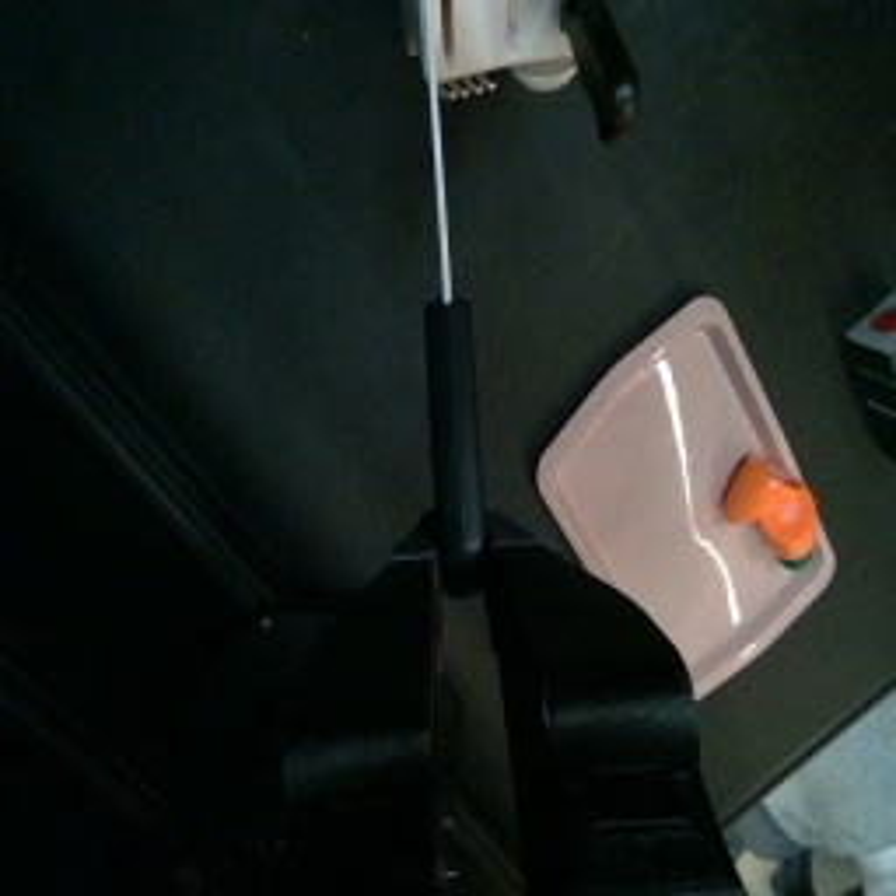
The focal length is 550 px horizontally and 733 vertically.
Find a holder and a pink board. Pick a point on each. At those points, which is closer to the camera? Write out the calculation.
Holder: at (509, 36), depth ~ 21.9 cm
Pink board: at (687, 491), depth ~ 37.3 cm
Comparison: 21.9 < 37.3
Closer to the camera: holder
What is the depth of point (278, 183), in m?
0.306
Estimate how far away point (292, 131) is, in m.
0.299
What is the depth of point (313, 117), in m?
0.298
